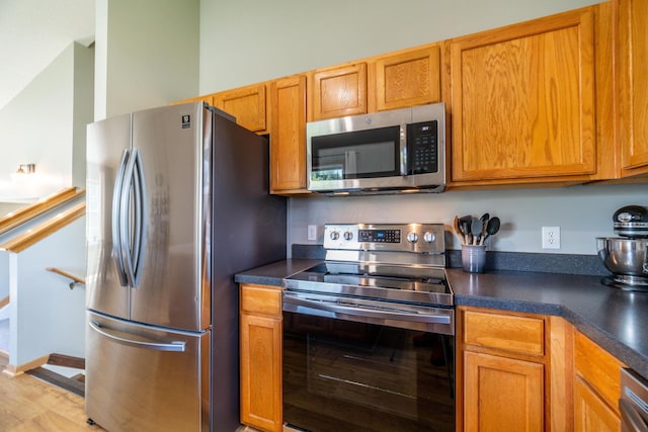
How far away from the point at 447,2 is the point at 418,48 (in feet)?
1.93

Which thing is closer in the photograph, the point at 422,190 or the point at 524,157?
the point at 524,157

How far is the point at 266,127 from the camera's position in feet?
6.14

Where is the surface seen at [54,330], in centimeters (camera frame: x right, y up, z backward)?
(-228, -97, -230)

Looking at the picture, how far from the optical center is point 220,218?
56.7 inches

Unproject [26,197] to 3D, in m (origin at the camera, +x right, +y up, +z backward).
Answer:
(-4.27, 0.26, -3.91)

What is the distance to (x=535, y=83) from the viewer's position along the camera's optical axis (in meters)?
1.31

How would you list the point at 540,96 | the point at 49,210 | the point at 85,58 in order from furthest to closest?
the point at 85,58, the point at 49,210, the point at 540,96

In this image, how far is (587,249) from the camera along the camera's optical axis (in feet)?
4.84

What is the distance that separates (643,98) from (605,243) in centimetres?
60

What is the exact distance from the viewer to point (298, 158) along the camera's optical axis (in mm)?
1773

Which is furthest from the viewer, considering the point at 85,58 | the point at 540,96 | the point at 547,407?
the point at 85,58

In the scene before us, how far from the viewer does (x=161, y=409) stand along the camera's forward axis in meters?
1.41

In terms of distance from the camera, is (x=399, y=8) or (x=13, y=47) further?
(x=13, y=47)

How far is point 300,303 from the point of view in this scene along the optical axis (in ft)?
4.51

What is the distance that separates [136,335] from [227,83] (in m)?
2.14

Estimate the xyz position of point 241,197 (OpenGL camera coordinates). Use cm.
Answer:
(-49, 11, -162)

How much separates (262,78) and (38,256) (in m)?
2.39

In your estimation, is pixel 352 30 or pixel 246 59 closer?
pixel 352 30

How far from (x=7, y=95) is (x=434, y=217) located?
6.31m

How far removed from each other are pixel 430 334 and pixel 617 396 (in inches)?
20.9

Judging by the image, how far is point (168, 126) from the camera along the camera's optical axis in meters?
1.41

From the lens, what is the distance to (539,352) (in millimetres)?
1017
